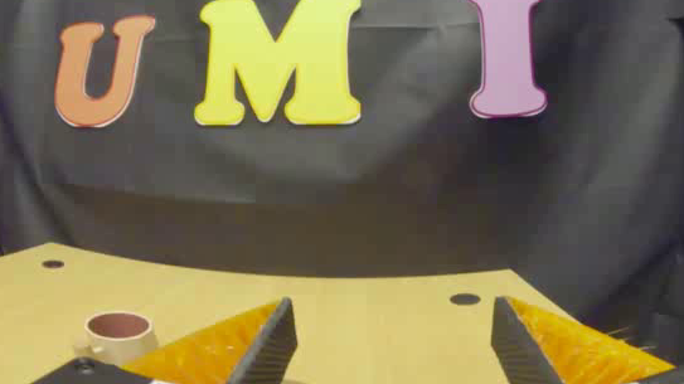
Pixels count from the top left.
what is the distance from camera to the point at [258, 59] minus the distance to the point at [111, 300]
Tell me briefly.
Depth difference is 13.5 cm.
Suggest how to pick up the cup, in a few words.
Grip it gently, keeping it upright.
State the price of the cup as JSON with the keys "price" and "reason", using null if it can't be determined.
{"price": null, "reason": "The photo doesn't show what the cup cost."}
Compute the depth of the desktop at [397, 365] in camera coordinates. Tell me briefly.
It's 45.8 cm away.
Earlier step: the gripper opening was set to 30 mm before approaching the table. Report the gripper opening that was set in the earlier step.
30 mm
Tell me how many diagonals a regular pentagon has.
A regular pentagon has five diagonals.
Do you think the point at [518, 66] or the point at [473, 361] is closer to the camera? Tell me briefly.
Pretty sure it's the point at [473, 361].
What's the depth of the point at [166, 173] in this frame? Tell me briefly.
Estimated at 81.0 cm.
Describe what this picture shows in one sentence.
A gripper with black and orange jaws is over a light wooden table with a cup on it, in front of a dark cloth backdrop decorated with large colorful letters.
